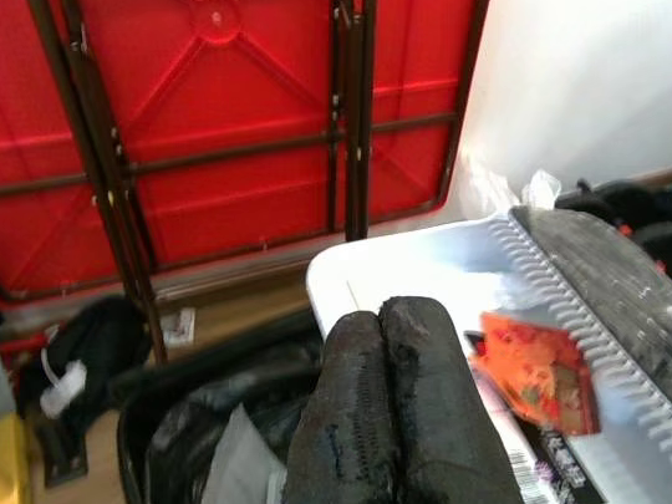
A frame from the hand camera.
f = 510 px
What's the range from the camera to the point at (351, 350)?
about 83mm
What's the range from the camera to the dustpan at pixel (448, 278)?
about 308mm
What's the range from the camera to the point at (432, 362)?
about 74mm
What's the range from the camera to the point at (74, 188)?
about 768mm
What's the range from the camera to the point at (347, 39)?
about 709mm
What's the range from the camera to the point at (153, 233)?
about 860mm
